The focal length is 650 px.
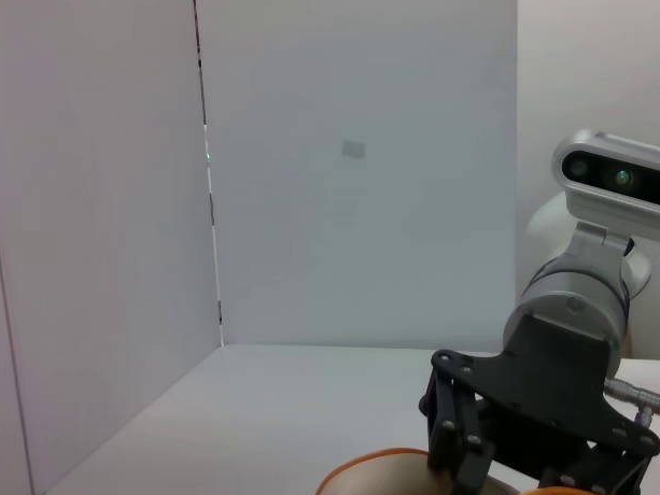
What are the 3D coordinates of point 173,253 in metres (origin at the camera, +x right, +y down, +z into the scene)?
(-0.197, 0.008, 0.828)

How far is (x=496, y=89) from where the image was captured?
82.0 cm

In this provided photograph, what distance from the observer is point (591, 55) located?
1.36 metres

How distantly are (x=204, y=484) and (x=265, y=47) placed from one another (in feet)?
1.84

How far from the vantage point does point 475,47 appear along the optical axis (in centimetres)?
81.6

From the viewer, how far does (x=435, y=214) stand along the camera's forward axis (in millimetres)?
869

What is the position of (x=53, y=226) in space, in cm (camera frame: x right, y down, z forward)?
(-25.0, -1.9, 59.6)

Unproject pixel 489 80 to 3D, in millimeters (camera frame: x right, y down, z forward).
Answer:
(197, -208, 820)

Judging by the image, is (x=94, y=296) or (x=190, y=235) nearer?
(x=94, y=296)

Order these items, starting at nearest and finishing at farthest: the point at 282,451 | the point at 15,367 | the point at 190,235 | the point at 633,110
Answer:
the point at 15,367 < the point at 282,451 < the point at 190,235 < the point at 633,110

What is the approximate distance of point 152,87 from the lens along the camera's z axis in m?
0.78

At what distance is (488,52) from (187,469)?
589mm

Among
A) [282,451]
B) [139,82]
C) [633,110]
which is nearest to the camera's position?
[282,451]

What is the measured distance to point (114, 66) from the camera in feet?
2.30

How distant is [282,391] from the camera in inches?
30.94

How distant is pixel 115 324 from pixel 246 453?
19.6 cm

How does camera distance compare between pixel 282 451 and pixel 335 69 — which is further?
pixel 335 69

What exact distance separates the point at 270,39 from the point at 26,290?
1.570ft

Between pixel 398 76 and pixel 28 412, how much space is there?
1.881 ft

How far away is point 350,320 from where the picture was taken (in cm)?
92.7

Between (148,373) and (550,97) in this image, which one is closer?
(148,373)

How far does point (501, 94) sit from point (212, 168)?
15.84 inches

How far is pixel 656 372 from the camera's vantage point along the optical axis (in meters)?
0.76
